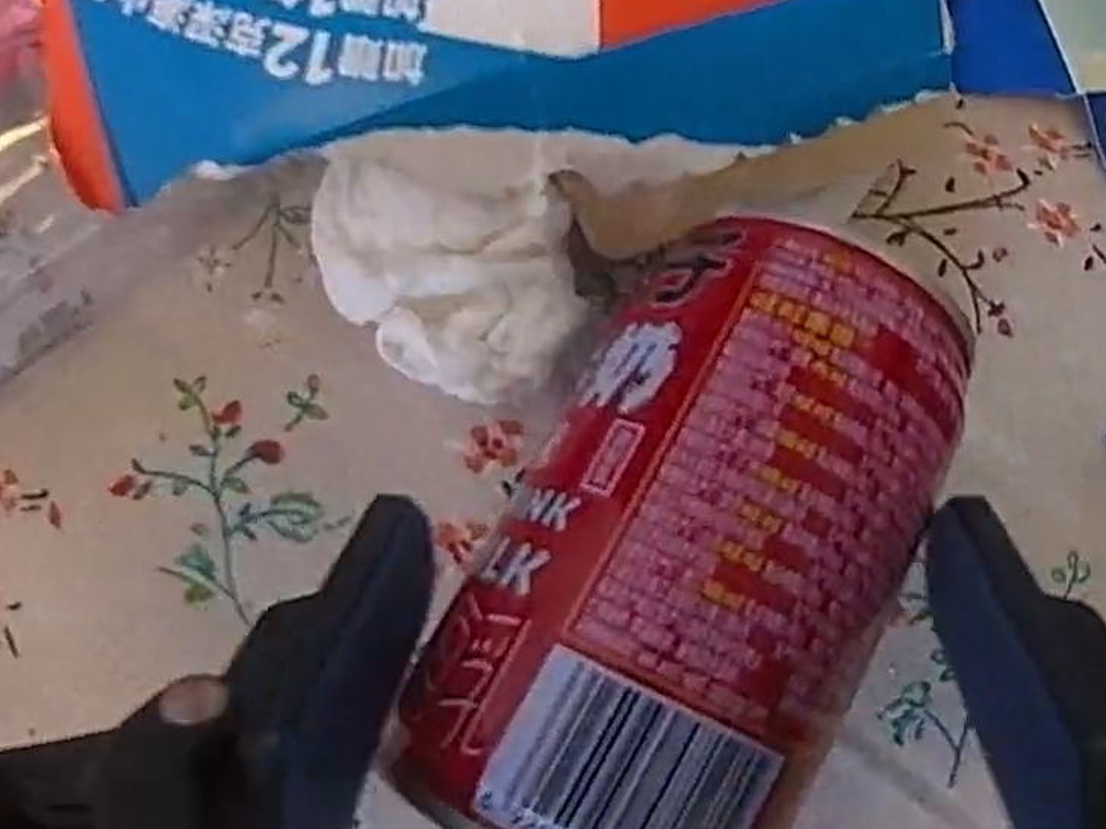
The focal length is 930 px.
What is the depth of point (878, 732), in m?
0.134
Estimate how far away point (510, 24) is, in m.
0.117
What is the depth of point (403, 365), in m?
0.146
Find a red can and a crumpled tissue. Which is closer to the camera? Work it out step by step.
Red can: at (704, 571), depth ≈ 9.5 cm
Crumpled tissue: at (453, 268), depth ≈ 13.1 cm
Comparison: 9.5 < 13.1
Answer: red can
